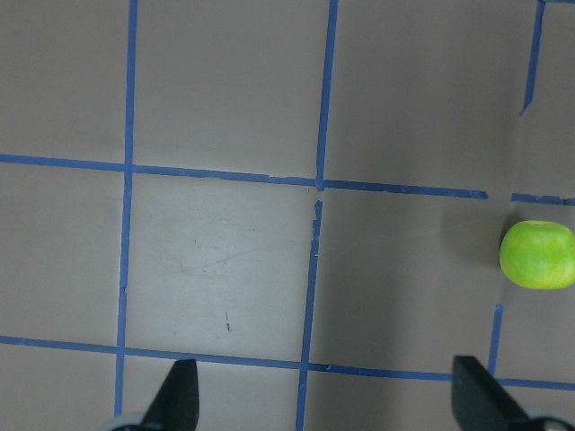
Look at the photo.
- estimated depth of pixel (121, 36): 50.2 cm
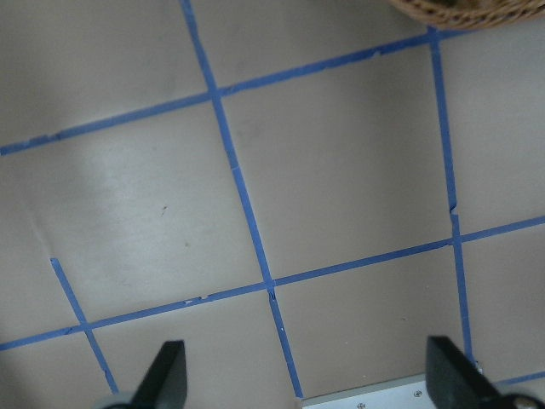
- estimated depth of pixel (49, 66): 40.8 cm
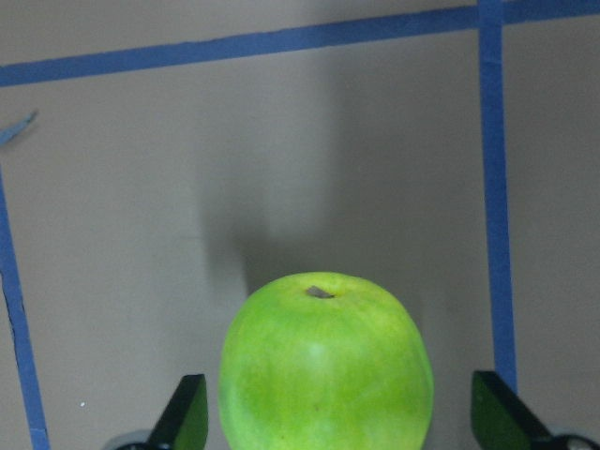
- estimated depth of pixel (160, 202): 20.5 cm
